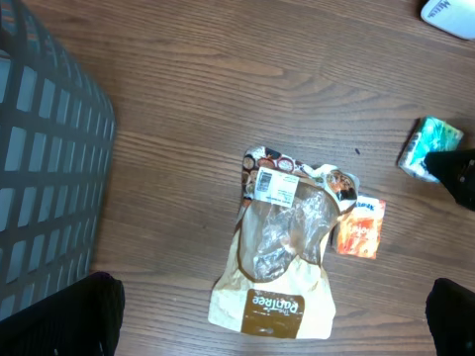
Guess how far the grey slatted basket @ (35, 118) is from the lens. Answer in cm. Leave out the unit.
20.6
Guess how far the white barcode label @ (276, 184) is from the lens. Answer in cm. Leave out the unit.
38.0
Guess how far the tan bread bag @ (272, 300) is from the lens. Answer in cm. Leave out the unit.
37.4
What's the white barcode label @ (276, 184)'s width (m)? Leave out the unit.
0.046
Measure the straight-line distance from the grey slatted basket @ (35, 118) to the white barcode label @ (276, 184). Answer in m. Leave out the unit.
0.240
